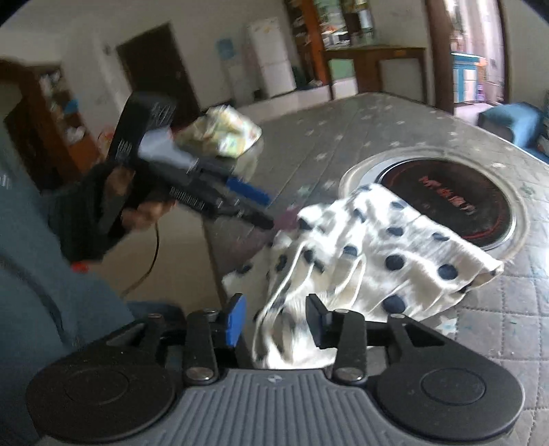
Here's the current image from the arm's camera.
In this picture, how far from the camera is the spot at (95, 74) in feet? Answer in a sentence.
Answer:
It's 8.4 feet away.
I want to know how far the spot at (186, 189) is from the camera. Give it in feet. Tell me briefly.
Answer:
Roughly 0.7 feet.
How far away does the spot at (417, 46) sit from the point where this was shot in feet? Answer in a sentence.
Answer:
Its depth is about 5.5 feet.
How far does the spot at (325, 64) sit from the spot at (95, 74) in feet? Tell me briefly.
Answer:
Looks like 10.9 feet.
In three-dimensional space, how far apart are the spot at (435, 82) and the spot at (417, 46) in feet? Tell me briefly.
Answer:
Best guess: 1.3 feet.
